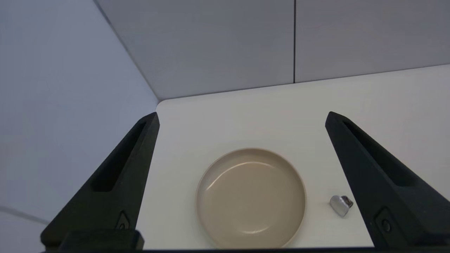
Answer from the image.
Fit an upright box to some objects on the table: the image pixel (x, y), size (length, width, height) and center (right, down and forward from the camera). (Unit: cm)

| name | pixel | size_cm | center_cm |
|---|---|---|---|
| small silver metal object | [341, 205] | [3.2, 2.9, 2.7] | [20.8, 13.9, 39.7] |
| beige plate | [248, 198] | [20.6, 18.9, 2.2] | [4.9, 13.6, 45.0] |

